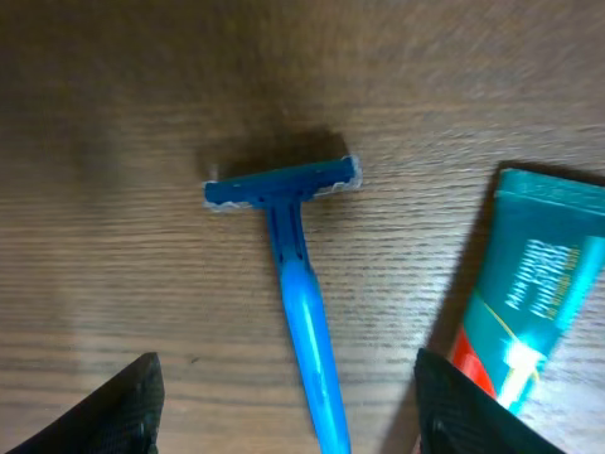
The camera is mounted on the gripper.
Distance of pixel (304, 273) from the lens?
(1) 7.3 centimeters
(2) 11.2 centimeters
(2) 11.2 centimeters
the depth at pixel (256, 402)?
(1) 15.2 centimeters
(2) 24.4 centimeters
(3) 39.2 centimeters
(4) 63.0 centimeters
(1) 15.2 centimeters
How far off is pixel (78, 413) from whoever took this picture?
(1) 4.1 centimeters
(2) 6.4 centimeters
(2) 6.4 centimeters
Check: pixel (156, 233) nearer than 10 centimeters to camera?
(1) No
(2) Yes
(1) No
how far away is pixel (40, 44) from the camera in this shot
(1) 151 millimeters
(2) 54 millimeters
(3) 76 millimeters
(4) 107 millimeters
(4) 107 millimeters
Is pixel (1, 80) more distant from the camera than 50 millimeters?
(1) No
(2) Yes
(2) Yes
